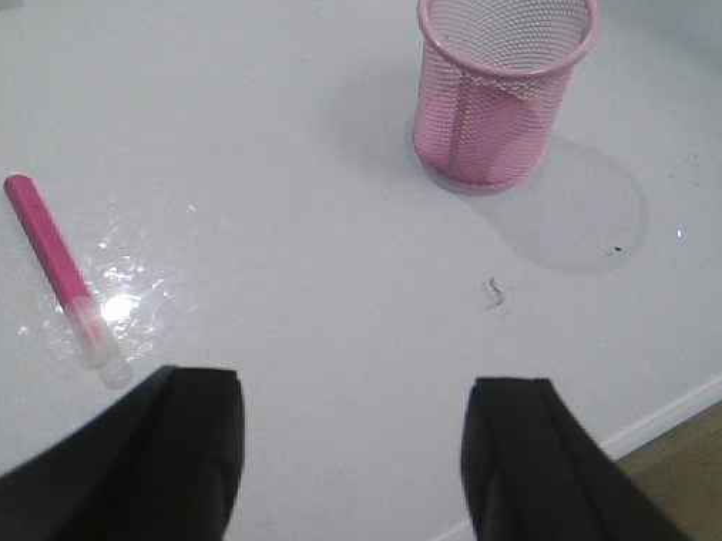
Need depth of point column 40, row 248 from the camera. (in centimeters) 38.1cm
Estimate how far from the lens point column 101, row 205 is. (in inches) 16.1in
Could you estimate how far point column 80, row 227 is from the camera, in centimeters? 40.2cm
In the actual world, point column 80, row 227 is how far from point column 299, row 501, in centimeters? 20.1cm
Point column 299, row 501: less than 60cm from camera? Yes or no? Yes
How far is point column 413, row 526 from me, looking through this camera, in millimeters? 328mm
